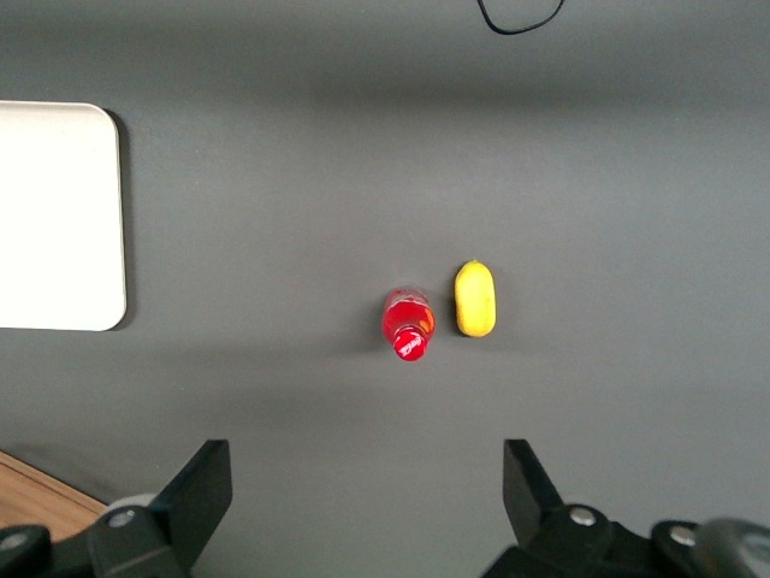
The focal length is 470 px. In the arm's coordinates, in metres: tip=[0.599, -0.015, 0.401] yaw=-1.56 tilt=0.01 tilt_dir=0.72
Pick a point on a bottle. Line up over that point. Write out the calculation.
Bottle: at (407, 318)
Where the gripper would land: (386, 292)
Gap right in the picture ~ 0.022 m
Gap up in the picture ~ -0.005 m
Picture right, in the arm's axes = (cos(yaw), sin(yaw)) = (cos(-1.56), sin(-1.56)) = (0.011, -1.000)
Picture up, in the arm's axes = (-sin(yaw), cos(yaw)) = (1.000, 0.011)
Move = gap right * picture right + gap up * picture up = 0.022 * (0.011, -1.000) + (-0.005) * (1.000, 0.011) = (-0.005, -0.022) m
New position = tip + move = (0.599, -0.015) + (-0.005, -0.022) = (0.594, -0.037) m
Distance to move = sqrt((-0.005)**2 + (-0.022)**2) = 0.023 m
Lined up to begin with (within 0.02 m)? 0.023 >= 0.02, so no
